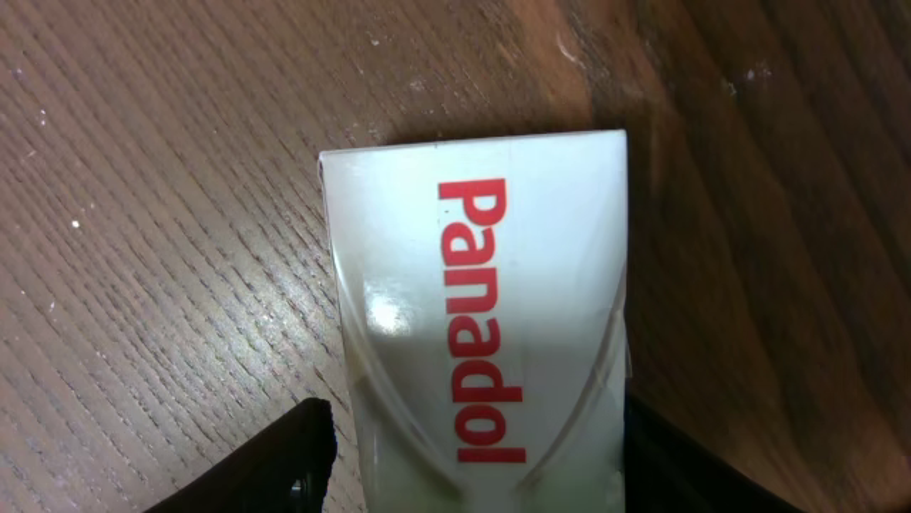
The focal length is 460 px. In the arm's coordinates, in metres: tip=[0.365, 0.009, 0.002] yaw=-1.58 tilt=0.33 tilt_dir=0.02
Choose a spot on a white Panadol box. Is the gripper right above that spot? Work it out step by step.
White Panadol box: at (477, 314)
Spot straight below the gripper: (454, 420)
Error right in the image ≈ 0.004 m
Error up in the image ≈ 0.027 m
Image right, in the arm's axes = (cos(yaw), sin(yaw)) = (cos(-1.58), sin(-1.58)) = (-0.009, -1.000)
Image up, in the arm's axes = (-sin(yaw), cos(yaw)) = (1.000, -0.009)
Move = error right * image right + error up * image up = 0.004 * (-0.009, -1.000) + 0.027 * (1.000, -0.009) = (0.027, -0.004) m
Target = tip + move = (0.365, 0.009) + (0.027, -0.004) = (0.392, 0.005) m
Length of the move = sqrt(0.027^2 + (-0.004)^2) = 0.027 m
Lined up (within 0.02 m)? 0.027 >= 0.02, so no
